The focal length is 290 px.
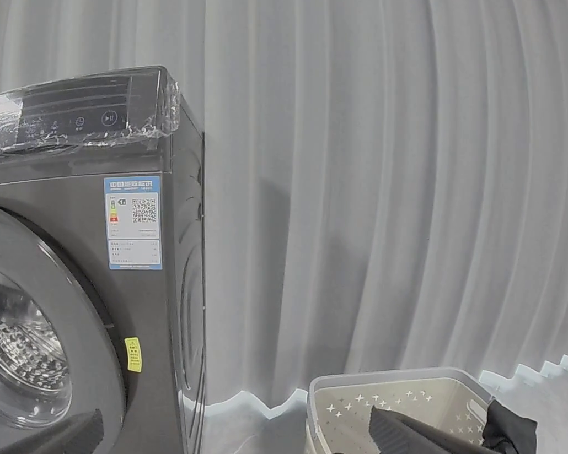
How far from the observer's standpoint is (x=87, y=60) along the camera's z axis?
651 millimetres

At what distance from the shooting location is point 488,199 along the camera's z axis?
2.730ft

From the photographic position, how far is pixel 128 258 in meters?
0.304

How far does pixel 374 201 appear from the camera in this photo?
76.3cm

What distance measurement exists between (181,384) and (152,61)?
77.1cm

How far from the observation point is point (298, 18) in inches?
26.03

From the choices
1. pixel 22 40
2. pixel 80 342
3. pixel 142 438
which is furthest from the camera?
pixel 22 40

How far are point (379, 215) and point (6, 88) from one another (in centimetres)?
116.2

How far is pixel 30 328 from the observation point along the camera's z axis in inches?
14.35

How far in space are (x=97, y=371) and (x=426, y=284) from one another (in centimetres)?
85.3

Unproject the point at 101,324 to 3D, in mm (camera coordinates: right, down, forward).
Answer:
(-207, 109, 273)

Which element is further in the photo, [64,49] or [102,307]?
[64,49]

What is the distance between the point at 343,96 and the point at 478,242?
0.598 meters

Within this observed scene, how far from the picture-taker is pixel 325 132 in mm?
791

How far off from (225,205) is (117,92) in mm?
470

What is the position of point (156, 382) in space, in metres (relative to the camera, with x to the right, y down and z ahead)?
(-0.171, 0.213, 0.331)

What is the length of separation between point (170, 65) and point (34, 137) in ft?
1.782

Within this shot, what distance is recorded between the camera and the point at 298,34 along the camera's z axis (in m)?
0.669

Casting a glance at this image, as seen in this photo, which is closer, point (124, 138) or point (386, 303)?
point (124, 138)

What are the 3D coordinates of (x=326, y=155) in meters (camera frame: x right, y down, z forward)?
(0.119, -0.199, 0.813)

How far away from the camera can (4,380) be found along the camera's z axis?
33.8 centimetres

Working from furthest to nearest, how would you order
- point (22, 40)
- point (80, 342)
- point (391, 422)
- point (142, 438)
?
point (22, 40) > point (142, 438) > point (80, 342) > point (391, 422)

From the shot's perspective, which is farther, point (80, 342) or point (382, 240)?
point (382, 240)
